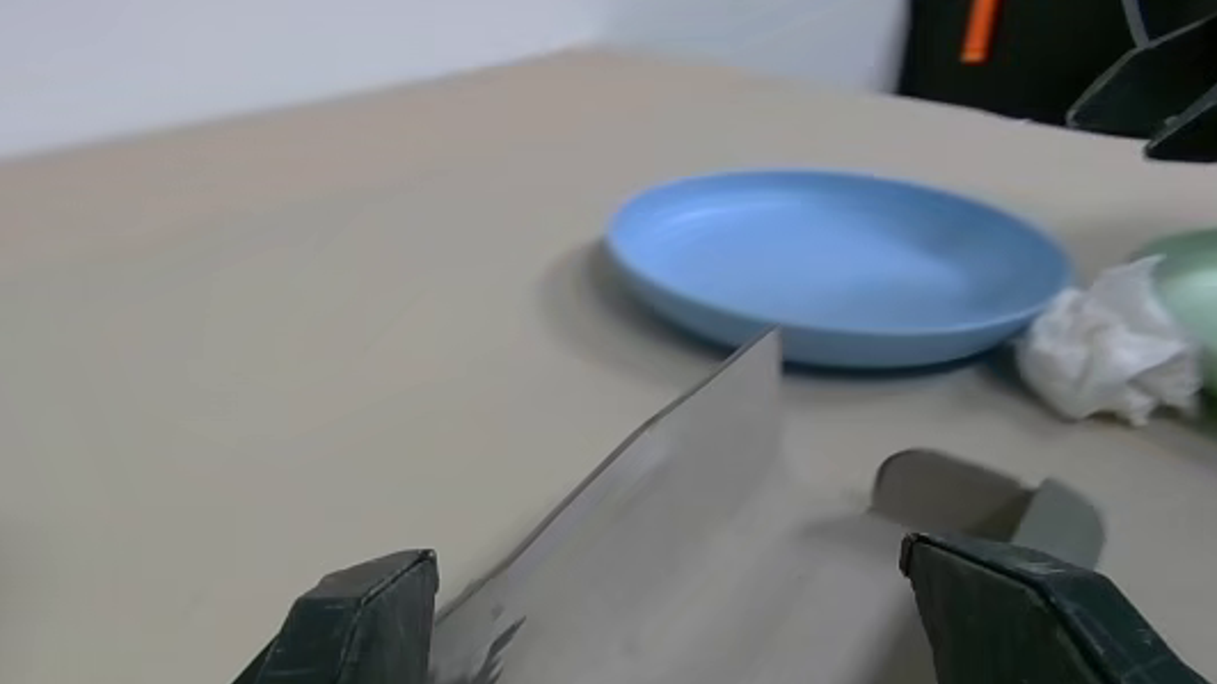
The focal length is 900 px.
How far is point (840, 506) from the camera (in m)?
0.260
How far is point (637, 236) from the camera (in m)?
0.417
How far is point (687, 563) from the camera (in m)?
0.236
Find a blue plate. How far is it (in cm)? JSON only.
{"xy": [879, 273], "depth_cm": 41.3}
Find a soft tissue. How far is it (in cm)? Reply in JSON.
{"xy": [1108, 348], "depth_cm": 31.2}
